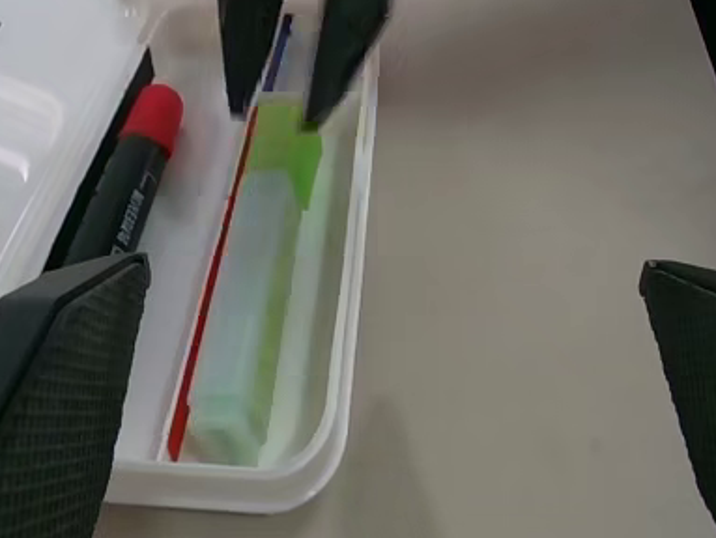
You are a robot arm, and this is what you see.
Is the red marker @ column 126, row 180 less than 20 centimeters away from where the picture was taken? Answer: No
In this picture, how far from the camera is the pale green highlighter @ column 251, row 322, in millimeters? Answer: Close to 205 millimeters.
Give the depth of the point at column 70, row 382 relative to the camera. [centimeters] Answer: Close to 7.4 centimeters.
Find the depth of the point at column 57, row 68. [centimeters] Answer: 26.0 centimeters.
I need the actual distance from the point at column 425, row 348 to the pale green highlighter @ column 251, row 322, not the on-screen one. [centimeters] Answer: Straight line: 4.8 centimeters.
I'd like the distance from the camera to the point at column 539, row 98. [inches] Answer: Its depth is about 10.5 inches.
